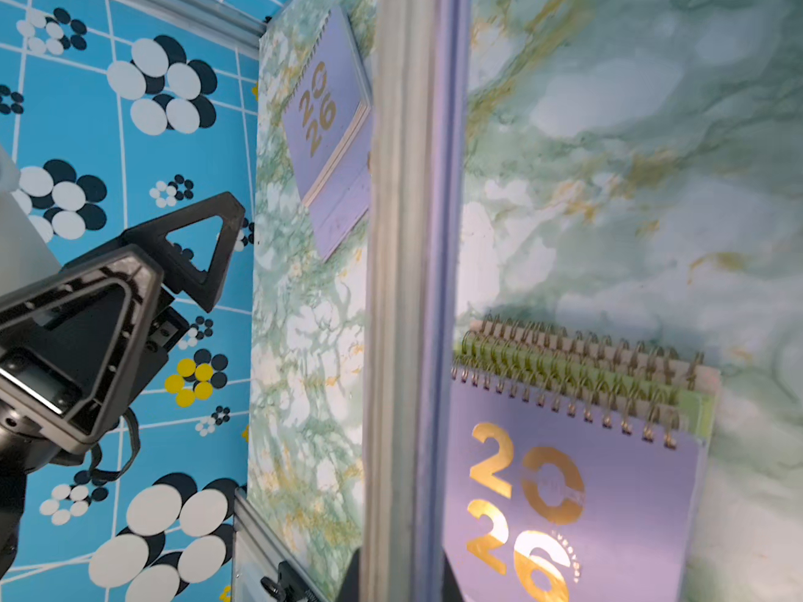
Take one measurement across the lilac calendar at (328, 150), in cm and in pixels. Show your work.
True size ≈ 23.2 cm
Opposite edges: (321, 30), (335, 248)
Size in the image = √((335 − 321)² + (248 − 30)²) = 218 px
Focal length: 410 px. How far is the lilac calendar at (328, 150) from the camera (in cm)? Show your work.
Depth = focal length × true size / size in the image = 410 × 23.2 / 218 = 43.6 cm
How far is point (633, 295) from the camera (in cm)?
22.2
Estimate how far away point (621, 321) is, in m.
0.23
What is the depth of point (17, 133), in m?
0.51
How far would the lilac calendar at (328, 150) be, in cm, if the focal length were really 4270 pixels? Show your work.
Depth = focal length × true size / size in the image = 4270 × 23.2 / 218 = 454.4 cm
